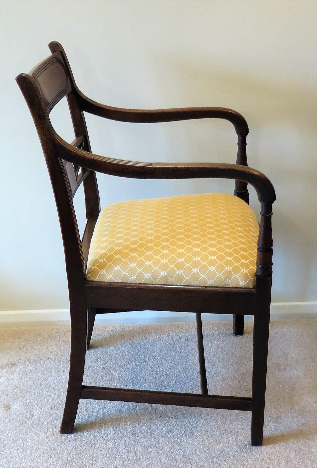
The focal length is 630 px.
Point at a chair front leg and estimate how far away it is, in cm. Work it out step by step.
Position in the image: (259, 362)
Opposite edges: (255, 444), (263, 279)
Size in the image = √((263 - 255)² + (444 - 279)²) = 165 px
Real size ≈ 42.4 cm
Distance = focal length × real size / size in the image = 630 × 42.4 / 165 = 161.9 cm
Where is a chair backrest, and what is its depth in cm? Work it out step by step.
Position in the image: (59, 169)
Opposite edges: (50, 43), (84, 277)
Size in the image = √((84 - 50)² + (277 - 43)²) = 236 px
Real size ≈ 58.2 cm
Distance = focal length × real size / size in the image = 630 × 58.2 / 236 = 155.4 cm
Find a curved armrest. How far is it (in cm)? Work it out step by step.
Position in the image: (165, 169)
Opposite edges: (57, 152), (272, 186)
Size in the image = √((272 - 57)² + (186 - 152)²) = 218 px
Real size ≈ 50.2 cm
Distance = focal length × real size / size in the image = 630 × 50.2 / 218 = 145.1 cm
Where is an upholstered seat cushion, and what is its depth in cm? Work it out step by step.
Position in the image: (176, 242)
Opposite edges: (90, 245), (255, 239)
Size in the image = √((255 - 90)² + (245 - 239)²) = 165 px
Real size ≈ 42.0 cm
Distance = focal length × real size / size in the image = 630 × 42.0 / 165 = 160.4 cm
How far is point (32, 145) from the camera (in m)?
1.982
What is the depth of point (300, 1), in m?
1.801
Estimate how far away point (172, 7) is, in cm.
180.9
